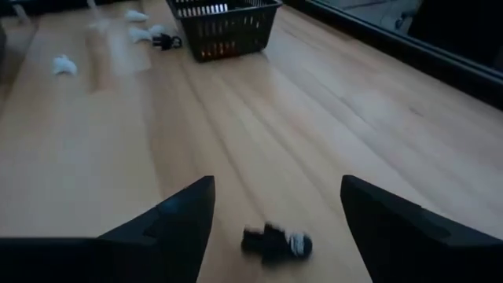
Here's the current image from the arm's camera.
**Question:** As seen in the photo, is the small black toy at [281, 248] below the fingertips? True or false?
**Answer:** True.

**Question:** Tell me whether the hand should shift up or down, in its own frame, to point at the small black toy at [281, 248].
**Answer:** down

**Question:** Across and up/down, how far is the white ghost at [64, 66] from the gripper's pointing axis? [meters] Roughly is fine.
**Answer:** 0.22 to the left; 0.04 up

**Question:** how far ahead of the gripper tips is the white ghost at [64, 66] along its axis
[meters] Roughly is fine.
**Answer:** 0.21

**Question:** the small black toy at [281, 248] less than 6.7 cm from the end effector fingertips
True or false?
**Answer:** True.

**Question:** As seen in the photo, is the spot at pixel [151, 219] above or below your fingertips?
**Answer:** Below.

